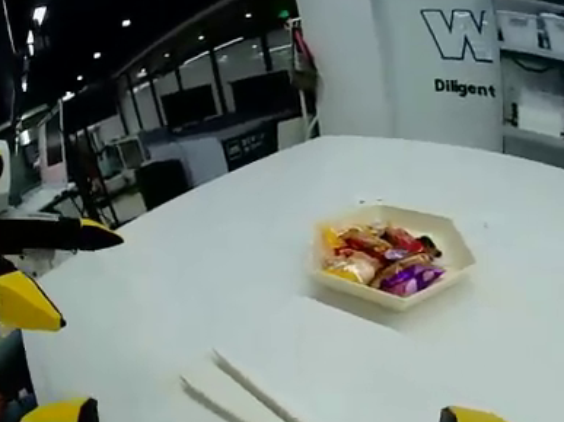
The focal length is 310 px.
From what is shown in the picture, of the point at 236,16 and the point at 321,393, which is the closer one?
the point at 321,393

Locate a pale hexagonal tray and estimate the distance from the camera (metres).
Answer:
[385, 296], 0.275 metres

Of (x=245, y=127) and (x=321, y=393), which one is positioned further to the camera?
(x=245, y=127)

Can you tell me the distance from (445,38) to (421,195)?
2360 mm

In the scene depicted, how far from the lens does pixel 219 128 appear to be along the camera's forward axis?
2.400 m

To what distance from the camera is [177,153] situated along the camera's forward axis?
2.655 m

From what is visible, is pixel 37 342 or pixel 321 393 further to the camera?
pixel 37 342

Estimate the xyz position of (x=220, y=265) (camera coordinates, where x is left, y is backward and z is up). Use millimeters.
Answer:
(88, -432, -78)

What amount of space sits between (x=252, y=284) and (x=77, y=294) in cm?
31.5

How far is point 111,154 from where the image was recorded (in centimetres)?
420.8

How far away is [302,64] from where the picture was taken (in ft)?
8.586

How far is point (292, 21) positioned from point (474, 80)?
5.626 ft

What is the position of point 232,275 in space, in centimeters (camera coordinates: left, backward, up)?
(6.6, -40.2, -8.6)

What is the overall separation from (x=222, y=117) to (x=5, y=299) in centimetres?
315.7

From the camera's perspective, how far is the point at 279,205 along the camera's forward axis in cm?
60.3

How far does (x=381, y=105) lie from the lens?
2480 mm

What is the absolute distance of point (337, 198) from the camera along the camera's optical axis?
592 mm

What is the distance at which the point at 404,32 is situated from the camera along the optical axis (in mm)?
2204
